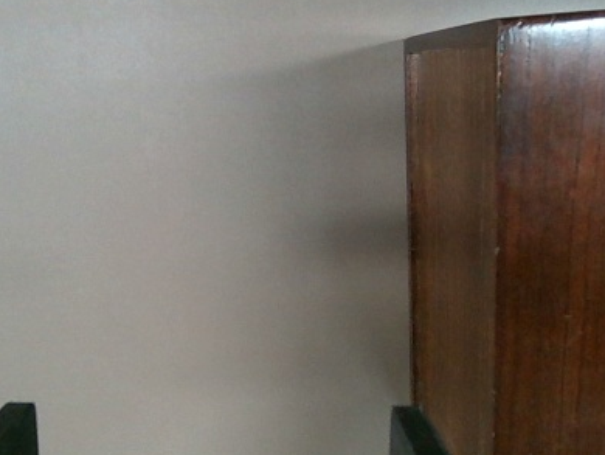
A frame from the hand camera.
The depth of the point at [124, 111] is 49.6 centimetres.
Subtracting the depth of the point at [477, 171] from that of the point at [430, 409] gives 18.0 centimetres.
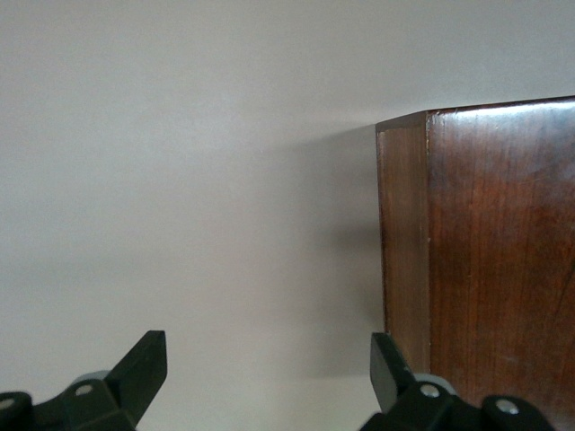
The depth of the point at [420, 219] is 33.6 centimetres.
Subtracting the depth of the point at [528, 410] from that of the point at [197, 65] gives 39.8 centimetres.
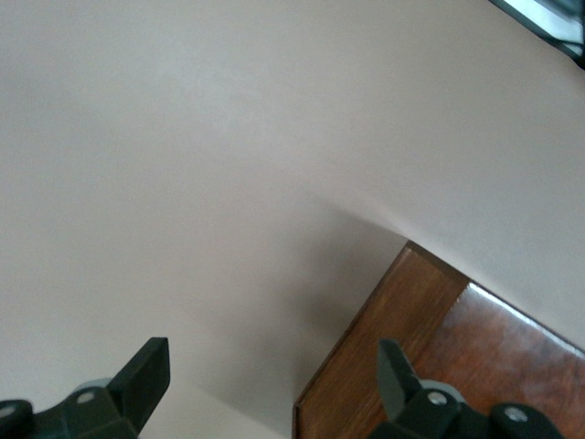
The depth of the point at [462, 321] is 36.2 centimetres.
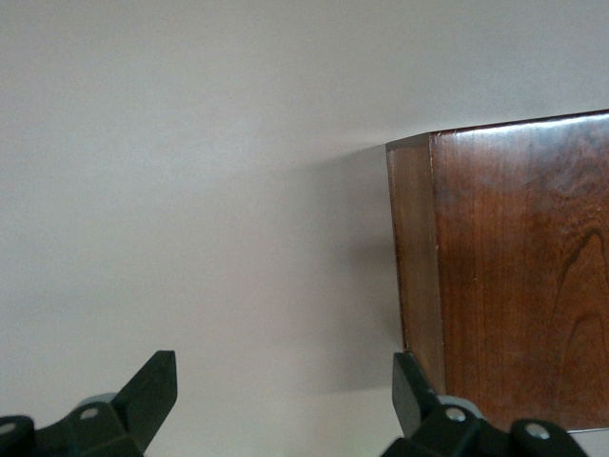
The depth of the point at [372, 177] is 57.0 centimetres.
